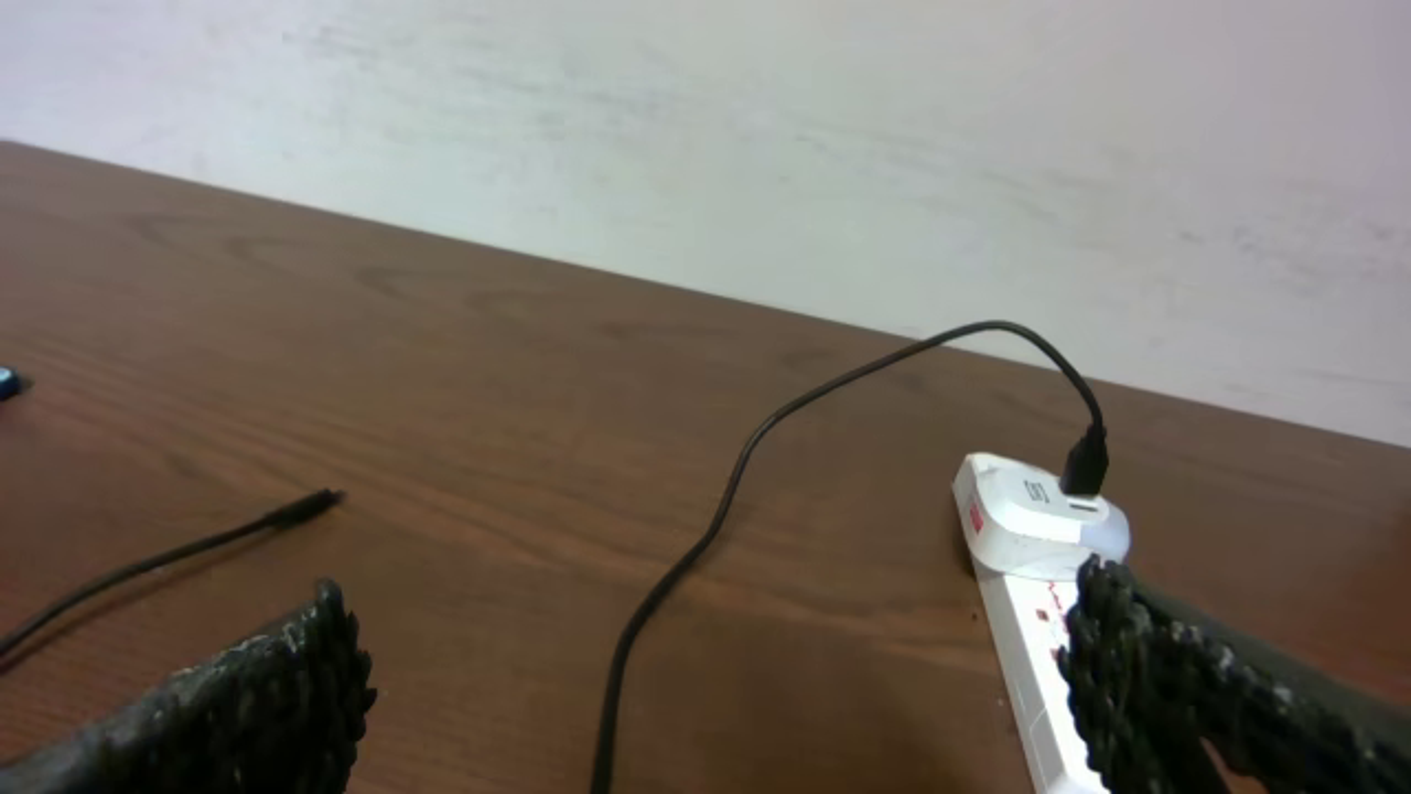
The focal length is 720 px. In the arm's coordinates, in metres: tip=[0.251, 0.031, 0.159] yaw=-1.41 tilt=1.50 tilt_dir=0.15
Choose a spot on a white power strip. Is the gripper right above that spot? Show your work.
White power strip: pixel (1026, 603)
Going straight down, the gripper lands: below the picture
Gap right in the picture ≈ 0.169 m
Gap up in the picture ≈ 0.172 m
Picture right, in the arm's axes = (cos(yaw), sin(yaw)) = (cos(-1.41), sin(-1.41)) = (0.160, -0.987)
Picture up, in the arm's axes = (-sin(yaw), cos(yaw)) = (0.987, 0.160)
Move = gap right × picture right + gap up × picture up = 0.169 × (0.160, -0.987) + 0.172 × (0.987, 0.160) = (0.197, -0.139) m
Goal = tip + move = (0.251, 0.031) + (0.197, -0.139) = (0.448, -0.108) m
Length of the move = √(0.197² + (-0.139)²) = 0.241 m
Lined up (within 0.02 m)? 0.241 ≥ 0.02, so no
